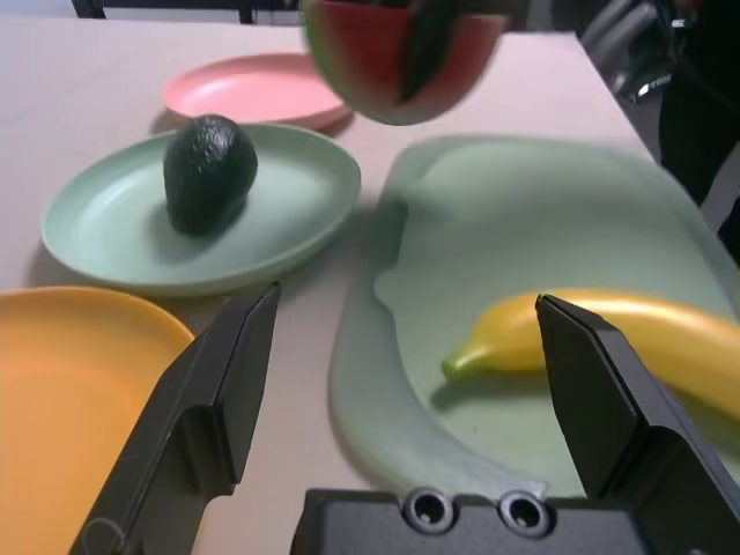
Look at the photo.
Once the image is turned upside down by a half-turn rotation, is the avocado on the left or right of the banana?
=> right
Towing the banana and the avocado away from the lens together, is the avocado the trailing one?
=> no
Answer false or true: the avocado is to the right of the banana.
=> false
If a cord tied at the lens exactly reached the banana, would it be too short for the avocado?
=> yes
